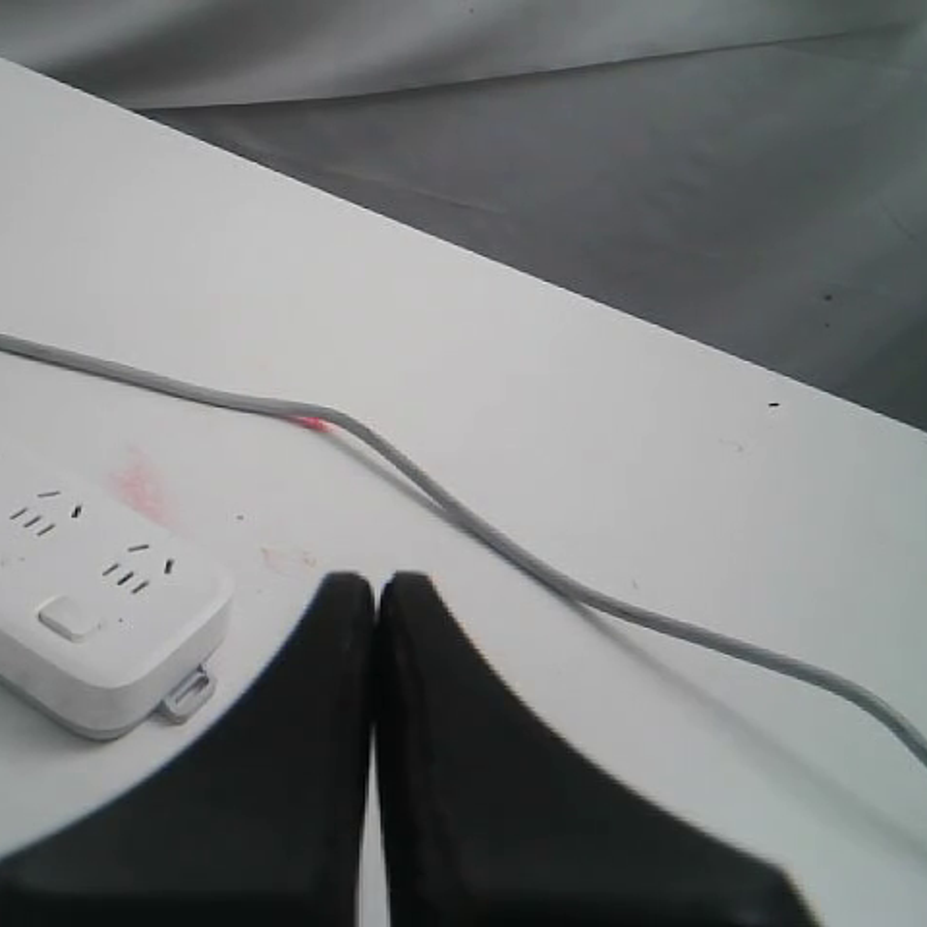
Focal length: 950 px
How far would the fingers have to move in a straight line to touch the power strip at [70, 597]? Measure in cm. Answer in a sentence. It's 21.0 centimeters.
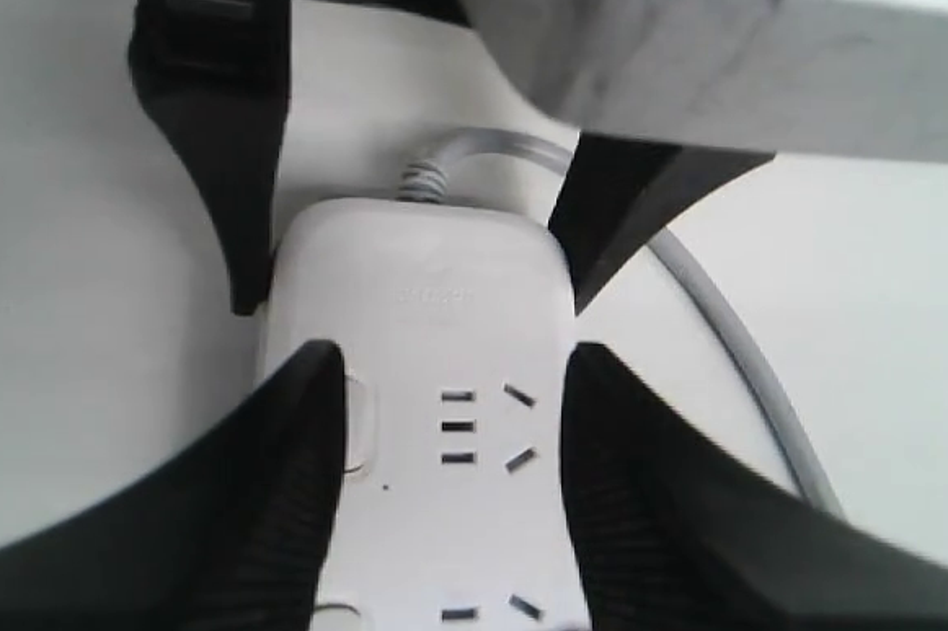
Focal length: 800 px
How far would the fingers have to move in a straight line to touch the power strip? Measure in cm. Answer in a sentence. It's 6.0 centimeters.
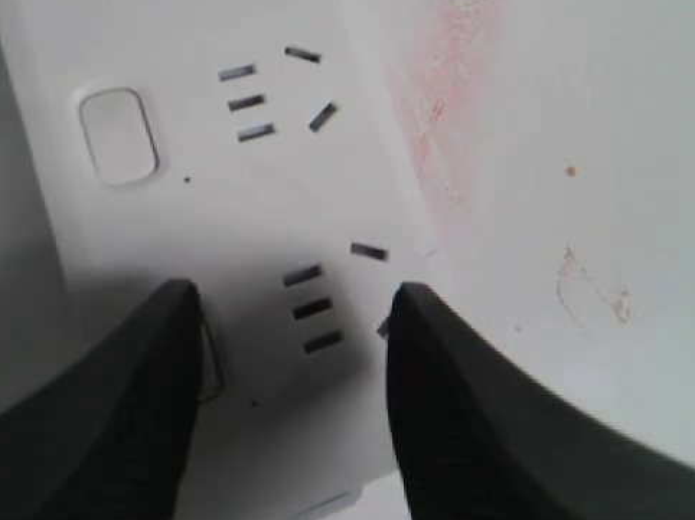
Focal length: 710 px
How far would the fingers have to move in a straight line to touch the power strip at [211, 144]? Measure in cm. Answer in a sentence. It's 4.4 centimeters.
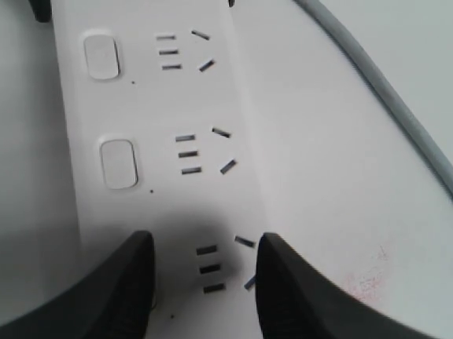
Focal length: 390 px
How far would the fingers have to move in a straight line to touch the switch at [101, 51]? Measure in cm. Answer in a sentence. It's 9.1 centimeters.
